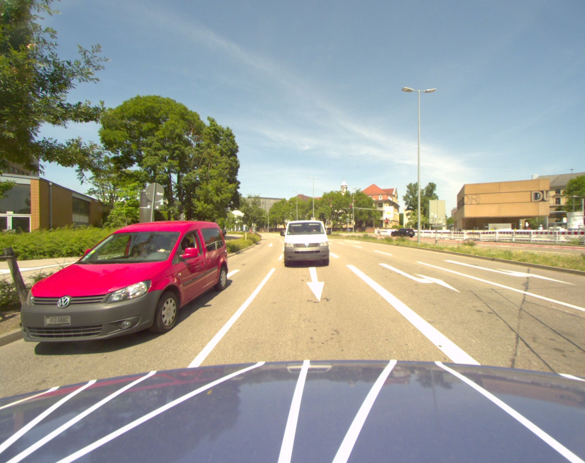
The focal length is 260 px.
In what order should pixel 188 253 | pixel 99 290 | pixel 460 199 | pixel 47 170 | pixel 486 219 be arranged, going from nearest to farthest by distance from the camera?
pixel 99 290, pixel 47 170, pixel 188 253, pixel 486 219, pixel 460 199

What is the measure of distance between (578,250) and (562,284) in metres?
15.2

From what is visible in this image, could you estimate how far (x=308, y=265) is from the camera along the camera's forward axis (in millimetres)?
11537

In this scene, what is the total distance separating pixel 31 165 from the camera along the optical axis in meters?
4.92

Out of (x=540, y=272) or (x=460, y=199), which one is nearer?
(x=540, y=272)

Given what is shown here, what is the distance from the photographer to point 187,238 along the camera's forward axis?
5250 mm

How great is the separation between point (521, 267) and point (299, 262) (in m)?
8.00

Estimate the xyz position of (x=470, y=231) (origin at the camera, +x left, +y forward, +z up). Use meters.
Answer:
(-25.89, 35.50, 0.06)

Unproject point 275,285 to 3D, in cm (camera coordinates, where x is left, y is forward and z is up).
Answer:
(47, 776, -163)

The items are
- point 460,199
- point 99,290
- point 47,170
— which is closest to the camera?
point 99,290

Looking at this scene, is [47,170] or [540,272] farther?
[540,272]

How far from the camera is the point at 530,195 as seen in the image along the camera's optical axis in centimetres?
3120

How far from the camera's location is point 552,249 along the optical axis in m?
16.7

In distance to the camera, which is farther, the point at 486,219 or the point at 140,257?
the point at 486,219

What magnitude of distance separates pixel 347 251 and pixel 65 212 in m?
24.3

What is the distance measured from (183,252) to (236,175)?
32.0 metres

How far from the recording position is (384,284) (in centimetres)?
744

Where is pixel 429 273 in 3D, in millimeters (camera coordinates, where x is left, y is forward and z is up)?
(-4856, 8709, -1481)

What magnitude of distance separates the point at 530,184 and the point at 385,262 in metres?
33.5

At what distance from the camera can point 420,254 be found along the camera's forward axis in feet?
48.4

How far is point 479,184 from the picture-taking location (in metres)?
34.0

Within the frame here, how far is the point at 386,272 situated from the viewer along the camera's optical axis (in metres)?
9.11

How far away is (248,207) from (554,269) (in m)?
23.7
